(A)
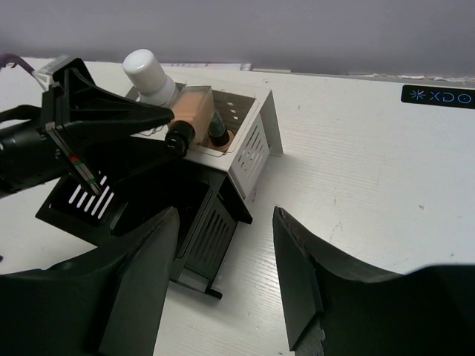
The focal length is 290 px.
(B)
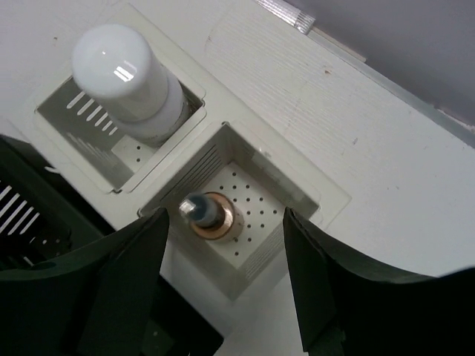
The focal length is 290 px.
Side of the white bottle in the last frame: left.
